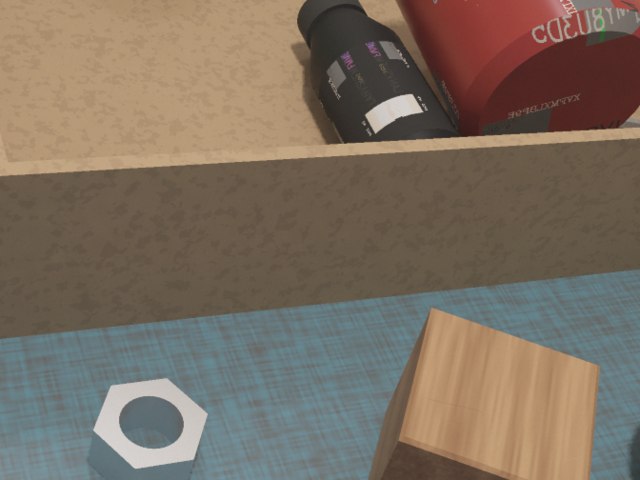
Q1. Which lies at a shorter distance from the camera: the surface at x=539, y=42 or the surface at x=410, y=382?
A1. the surface at x=410, y=382

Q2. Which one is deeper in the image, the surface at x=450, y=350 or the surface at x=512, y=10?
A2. the surface at x=512, y=10

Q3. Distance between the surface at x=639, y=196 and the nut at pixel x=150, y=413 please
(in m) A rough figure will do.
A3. ~0.21m

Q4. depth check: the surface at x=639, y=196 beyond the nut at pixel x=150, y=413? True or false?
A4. true

